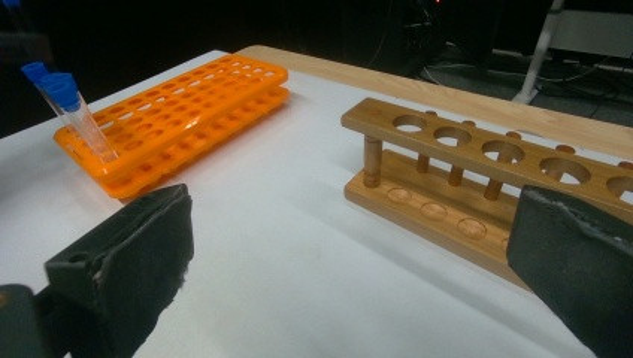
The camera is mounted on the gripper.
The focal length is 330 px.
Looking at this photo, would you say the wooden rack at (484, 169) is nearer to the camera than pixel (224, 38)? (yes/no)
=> Yes.
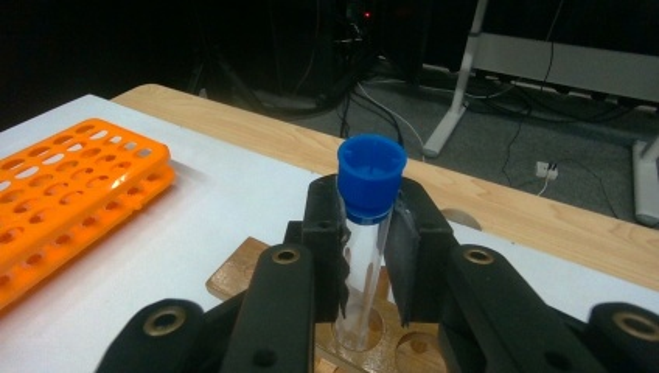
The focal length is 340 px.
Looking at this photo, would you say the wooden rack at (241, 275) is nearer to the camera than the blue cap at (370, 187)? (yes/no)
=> No.
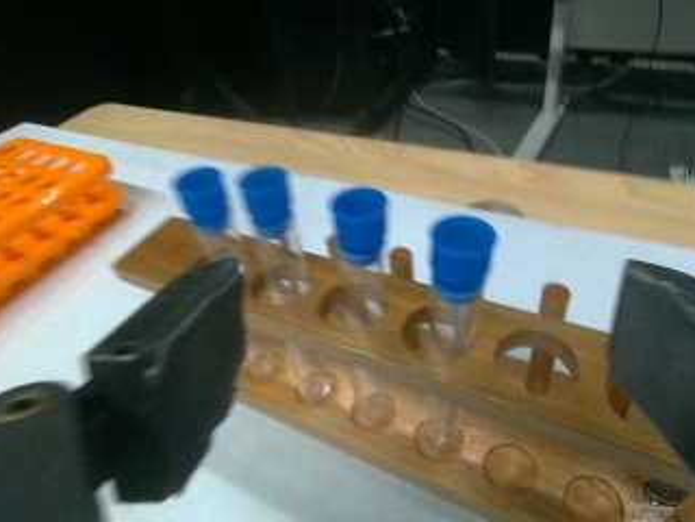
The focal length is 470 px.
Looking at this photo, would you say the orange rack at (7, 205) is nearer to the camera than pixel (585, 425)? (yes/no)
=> No.
